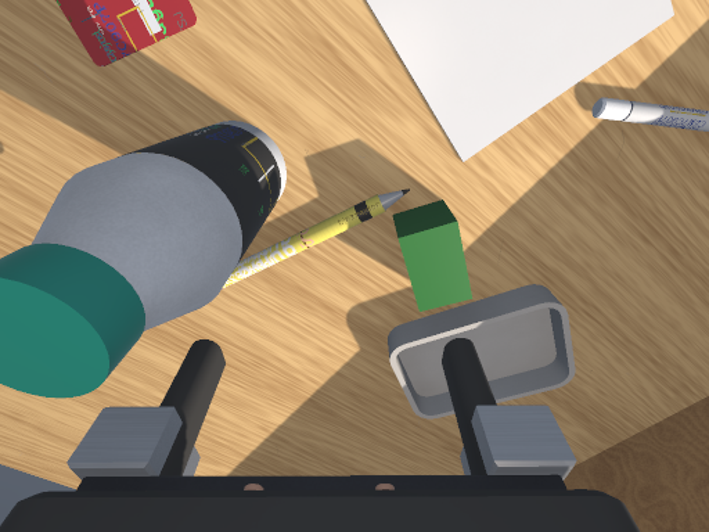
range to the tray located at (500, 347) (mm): 236
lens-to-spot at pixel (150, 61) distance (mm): 157
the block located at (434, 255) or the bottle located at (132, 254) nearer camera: bottle
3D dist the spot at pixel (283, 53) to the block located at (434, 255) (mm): 118
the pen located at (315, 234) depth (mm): 188
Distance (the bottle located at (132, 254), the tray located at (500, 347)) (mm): 228
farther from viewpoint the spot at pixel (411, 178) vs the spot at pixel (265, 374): spot at pixel (265, 374)
